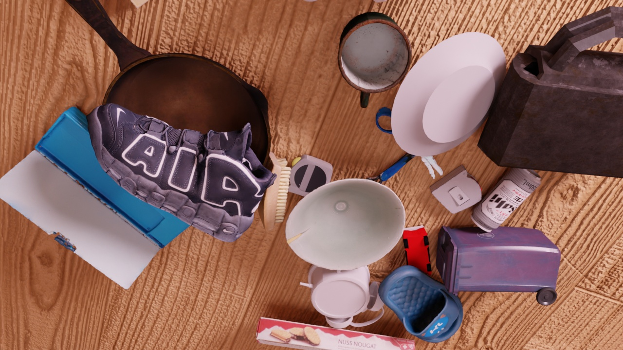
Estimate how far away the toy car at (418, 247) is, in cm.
72.3
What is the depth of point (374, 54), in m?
0.52
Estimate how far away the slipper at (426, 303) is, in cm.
73.7
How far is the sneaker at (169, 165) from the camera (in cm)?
56.9
